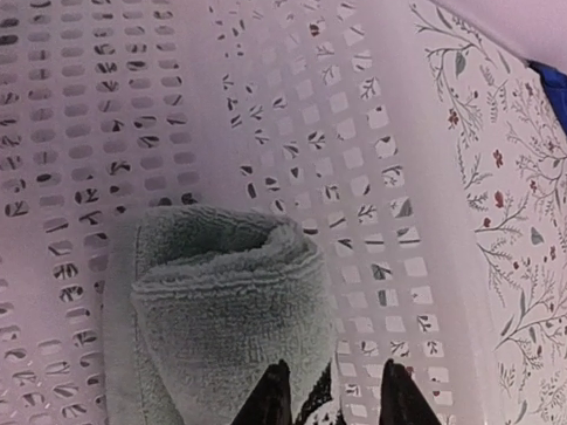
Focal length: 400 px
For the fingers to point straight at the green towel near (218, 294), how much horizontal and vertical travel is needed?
3.4 cm to the left and 1.1 cm up, then it's aligned.
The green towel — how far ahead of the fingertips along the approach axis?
I'd say 2.0 cm.
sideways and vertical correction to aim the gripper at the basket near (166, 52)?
Slide 8.6 cm to the left and 6.6 cm up.
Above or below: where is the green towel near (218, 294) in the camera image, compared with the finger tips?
In the camera image, the green towel near (218, 294) is above the finger tips.
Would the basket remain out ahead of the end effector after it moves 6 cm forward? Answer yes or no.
Yes.
